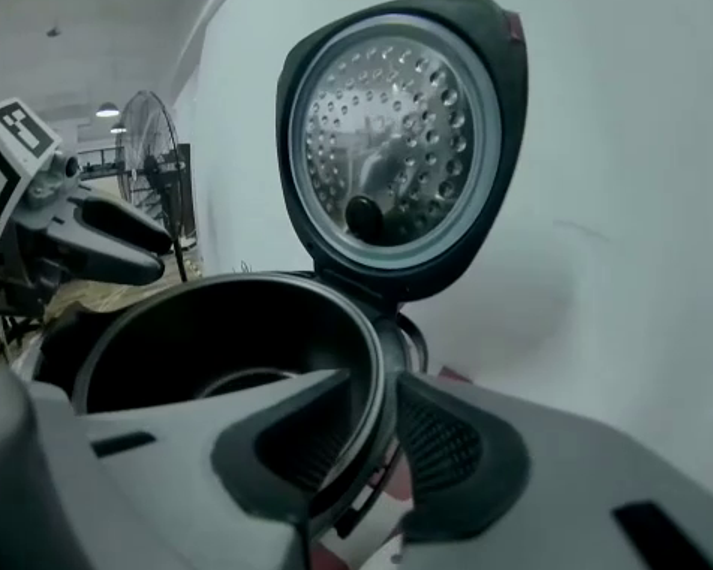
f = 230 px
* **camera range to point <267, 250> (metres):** 0.783
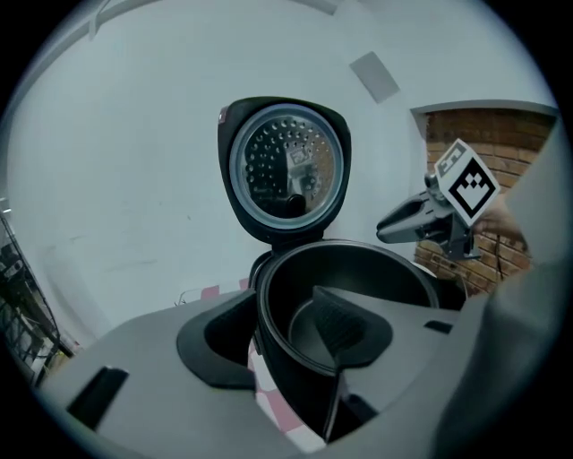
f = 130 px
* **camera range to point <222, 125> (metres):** 0.152
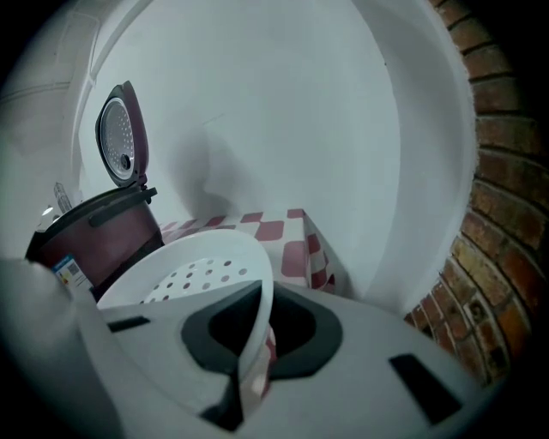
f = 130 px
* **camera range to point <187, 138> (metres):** 0.338
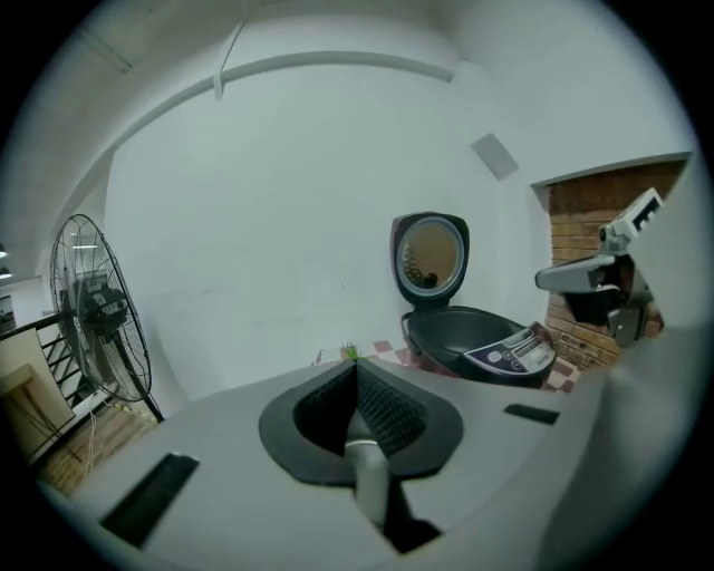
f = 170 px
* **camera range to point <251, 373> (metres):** 0.628
